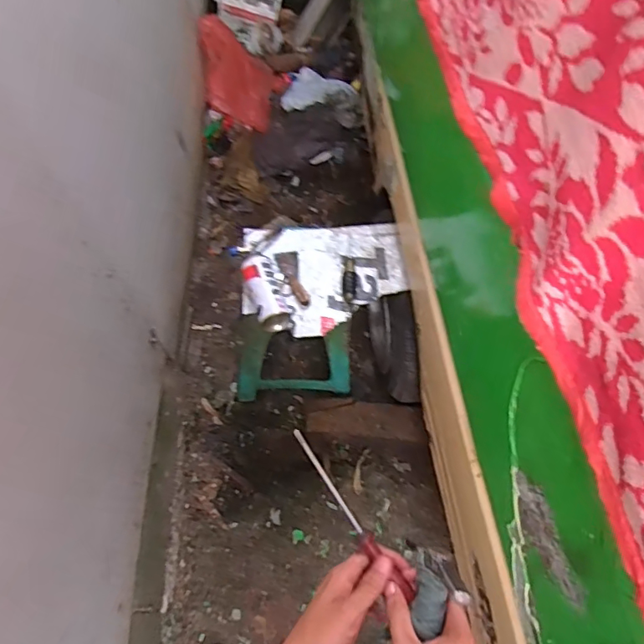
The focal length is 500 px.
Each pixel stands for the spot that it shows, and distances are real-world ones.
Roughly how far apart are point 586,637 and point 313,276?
31.80 inches

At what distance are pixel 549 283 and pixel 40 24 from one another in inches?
33.03

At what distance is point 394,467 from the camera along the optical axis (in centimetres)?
139.8

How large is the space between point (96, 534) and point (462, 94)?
2.983 feet

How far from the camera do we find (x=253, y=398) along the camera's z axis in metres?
1.460

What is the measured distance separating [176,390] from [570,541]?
111.2 cm

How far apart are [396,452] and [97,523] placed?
0.840 m

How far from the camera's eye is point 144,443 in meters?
1.106

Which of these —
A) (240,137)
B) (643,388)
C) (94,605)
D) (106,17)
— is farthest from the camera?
(240,137)

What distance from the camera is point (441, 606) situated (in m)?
0.436

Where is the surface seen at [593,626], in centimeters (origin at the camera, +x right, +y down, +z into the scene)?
(26.8, 30.1, 49.2)

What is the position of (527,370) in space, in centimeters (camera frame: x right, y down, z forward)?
(23.7, 5.7, 57.5)

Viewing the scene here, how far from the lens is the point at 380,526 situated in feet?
4.305

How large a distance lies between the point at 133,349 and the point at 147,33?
780mm

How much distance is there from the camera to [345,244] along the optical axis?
3.832 ft

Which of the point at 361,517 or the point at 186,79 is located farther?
the point at 186,79

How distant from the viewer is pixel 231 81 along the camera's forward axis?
1.624 m

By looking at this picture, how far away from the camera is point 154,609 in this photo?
3.673ft

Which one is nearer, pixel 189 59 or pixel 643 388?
pixel 643 388

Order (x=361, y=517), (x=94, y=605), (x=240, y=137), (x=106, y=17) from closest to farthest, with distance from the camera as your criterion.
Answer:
(x=94, y=605) < (x=106, y=17) < (x=361, y=517) < (x=240, y=137)

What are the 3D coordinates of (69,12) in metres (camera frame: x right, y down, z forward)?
(-0.427, -0.522, 0.839)

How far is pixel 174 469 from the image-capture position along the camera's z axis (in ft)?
4.417

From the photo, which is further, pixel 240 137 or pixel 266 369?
pixel 240 137
